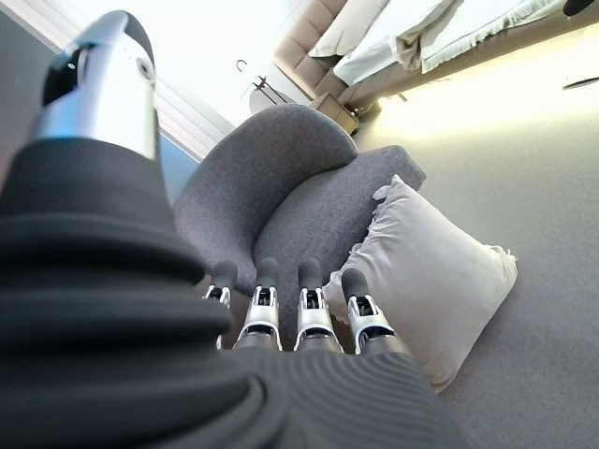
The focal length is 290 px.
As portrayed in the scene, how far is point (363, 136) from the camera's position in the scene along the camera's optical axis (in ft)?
6.833

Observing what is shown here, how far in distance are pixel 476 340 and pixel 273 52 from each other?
2.266 meters

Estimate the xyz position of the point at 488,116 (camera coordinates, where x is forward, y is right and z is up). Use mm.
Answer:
(1216, 855, 353)

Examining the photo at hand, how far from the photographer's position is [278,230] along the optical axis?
105.6 cm

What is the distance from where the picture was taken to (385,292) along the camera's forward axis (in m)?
0.653

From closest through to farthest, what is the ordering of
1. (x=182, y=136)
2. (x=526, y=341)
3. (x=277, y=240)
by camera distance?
1. (x=526, y=341)
2. (x=277, y=240)
3. (x=182, y=136)

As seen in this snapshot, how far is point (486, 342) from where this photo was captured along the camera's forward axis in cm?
69.6

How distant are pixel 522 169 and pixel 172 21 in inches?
86.96

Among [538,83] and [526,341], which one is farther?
[538,83]

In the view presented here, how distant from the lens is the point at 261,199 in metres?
1.292

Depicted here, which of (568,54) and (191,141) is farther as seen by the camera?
(191,141)

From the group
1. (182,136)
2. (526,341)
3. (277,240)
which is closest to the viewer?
(526,341)

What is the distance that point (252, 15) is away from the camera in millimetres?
2234

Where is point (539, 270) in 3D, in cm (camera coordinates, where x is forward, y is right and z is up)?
(71.5, 63.0, -16.6)

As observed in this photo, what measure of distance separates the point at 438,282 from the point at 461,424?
300mm

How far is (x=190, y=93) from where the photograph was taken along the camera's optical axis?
2146mm

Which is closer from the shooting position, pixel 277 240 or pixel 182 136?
pixel 277 240

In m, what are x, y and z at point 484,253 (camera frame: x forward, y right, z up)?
(0.714, 0.496, -0.122)

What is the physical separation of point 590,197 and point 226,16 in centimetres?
229.5

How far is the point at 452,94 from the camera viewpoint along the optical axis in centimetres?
149.5

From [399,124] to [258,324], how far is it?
187.9cm

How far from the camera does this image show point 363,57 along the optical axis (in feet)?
6.349

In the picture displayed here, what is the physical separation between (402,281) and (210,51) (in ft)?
6.985
